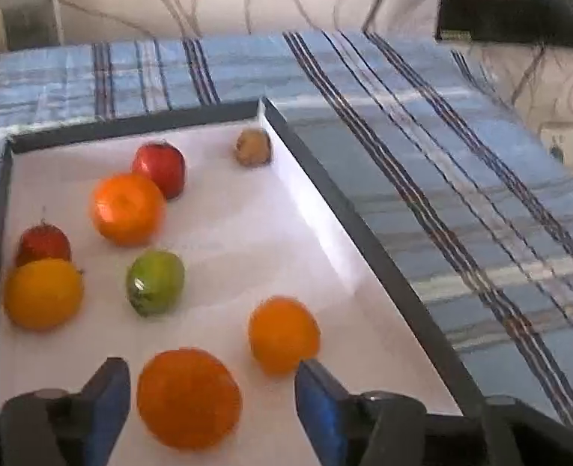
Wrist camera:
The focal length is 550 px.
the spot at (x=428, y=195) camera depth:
35.6 cm.
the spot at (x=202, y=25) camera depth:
63.9 cm.
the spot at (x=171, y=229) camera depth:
31.0 cm.
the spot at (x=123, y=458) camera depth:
19.8 cm.
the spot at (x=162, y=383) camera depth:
18.8 cm.
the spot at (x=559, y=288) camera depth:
28.9 cm.
